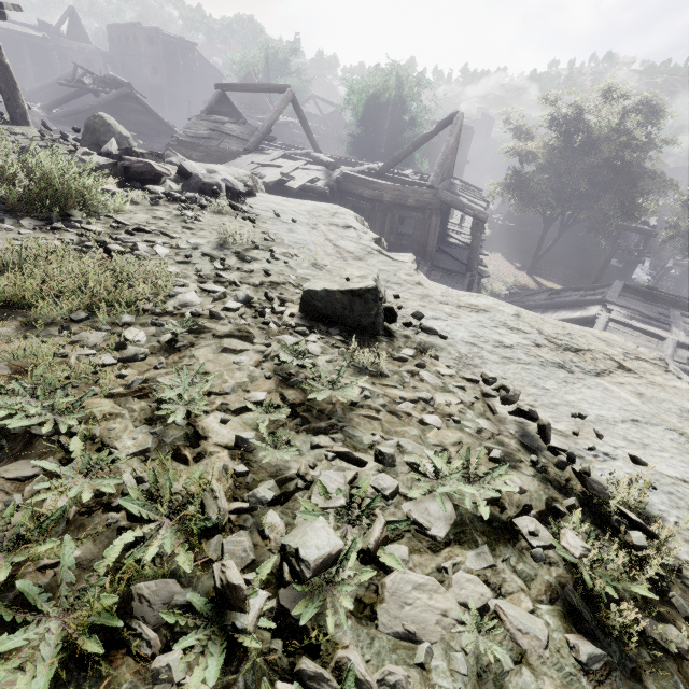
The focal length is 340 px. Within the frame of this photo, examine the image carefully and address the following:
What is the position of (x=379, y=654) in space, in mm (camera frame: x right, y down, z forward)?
(103, 907, 1010)

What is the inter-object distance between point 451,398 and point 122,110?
2970cm

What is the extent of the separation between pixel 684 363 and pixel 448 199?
10395 millimetres

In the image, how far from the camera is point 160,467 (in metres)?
1.37

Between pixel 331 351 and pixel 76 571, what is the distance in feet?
5.43

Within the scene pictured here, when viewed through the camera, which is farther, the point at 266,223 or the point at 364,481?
the point at 266,223

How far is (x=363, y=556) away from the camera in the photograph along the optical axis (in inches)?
47.5

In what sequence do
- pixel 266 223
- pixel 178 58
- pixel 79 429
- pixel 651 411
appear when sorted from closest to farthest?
pixel 79 429
pixel 651 411
pixel 266 223
pixel 178 58

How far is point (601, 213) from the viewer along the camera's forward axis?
75.8ft

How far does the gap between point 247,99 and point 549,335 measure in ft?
145

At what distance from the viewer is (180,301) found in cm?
251

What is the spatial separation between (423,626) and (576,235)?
39.6 meters

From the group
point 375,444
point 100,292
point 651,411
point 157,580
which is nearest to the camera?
point 157,580

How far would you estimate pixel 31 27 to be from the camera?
3488cm

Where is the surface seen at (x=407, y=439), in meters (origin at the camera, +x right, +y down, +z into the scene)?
(0.34, 0.51, 1.83)

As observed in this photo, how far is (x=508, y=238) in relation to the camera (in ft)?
116

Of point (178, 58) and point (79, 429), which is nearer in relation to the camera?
point (79, 429)

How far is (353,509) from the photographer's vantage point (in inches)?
53.4

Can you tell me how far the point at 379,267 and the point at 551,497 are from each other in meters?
3.23

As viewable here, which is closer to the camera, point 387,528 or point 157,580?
point 157,580

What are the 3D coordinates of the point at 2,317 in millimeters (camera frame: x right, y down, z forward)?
(-2068, -166, 2084)

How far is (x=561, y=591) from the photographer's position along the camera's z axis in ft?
4.21

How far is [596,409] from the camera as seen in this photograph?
252 cm
